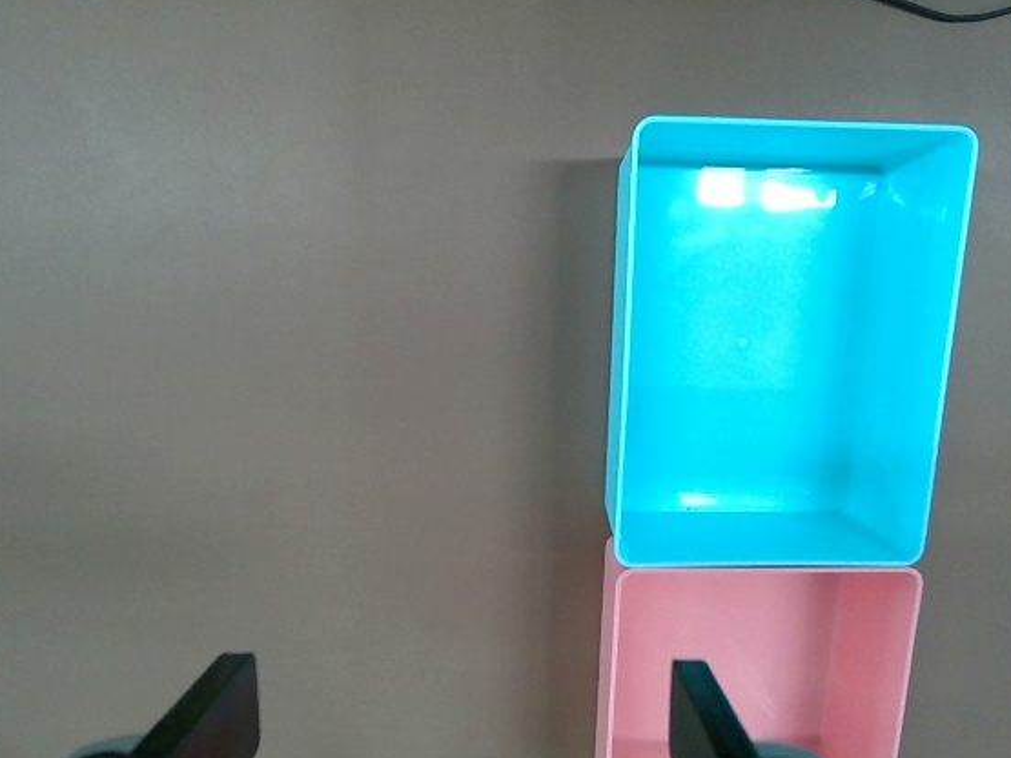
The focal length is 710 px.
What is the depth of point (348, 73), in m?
0.55
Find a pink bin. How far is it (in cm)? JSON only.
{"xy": [806, 647], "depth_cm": 65.8}
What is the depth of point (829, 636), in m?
0.66
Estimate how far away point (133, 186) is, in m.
0.56
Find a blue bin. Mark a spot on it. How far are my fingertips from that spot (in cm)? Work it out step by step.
Where the fingertips would meet: pixel (470, 675), depth: about 16.4 cm
Blue bin: pixel (793, 250), depth: about 59.1 cm
Ahead = object depth - fingertip depth = 59.1 - 16.4 = 42.7 cm
Right of the fingertips: about 24.4 cm
Down from the fingertips: about -20.1 cm
Total distance = sqrt(ahead^2 + right^2 + down^2) = sqrt(42.7^2 + 24.4^2 + (-20.1)^2) = 53.1 cm
